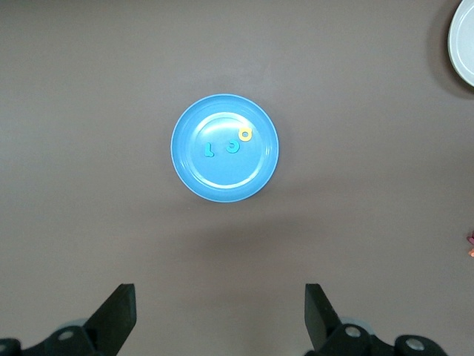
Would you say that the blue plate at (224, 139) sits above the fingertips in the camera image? yes
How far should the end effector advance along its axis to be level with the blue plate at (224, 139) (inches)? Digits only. 15.2
